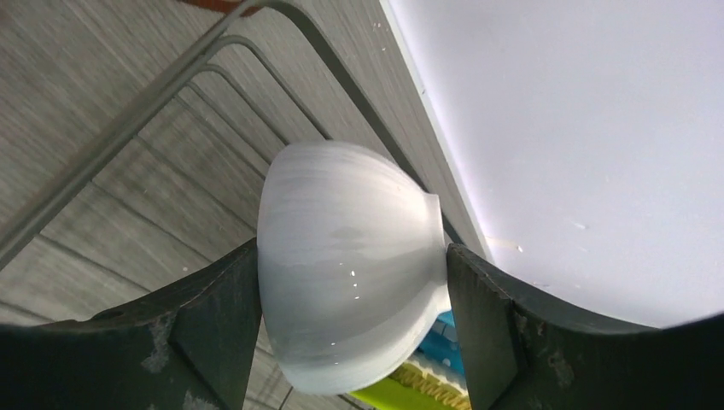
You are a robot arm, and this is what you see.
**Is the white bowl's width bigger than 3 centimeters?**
Yes.

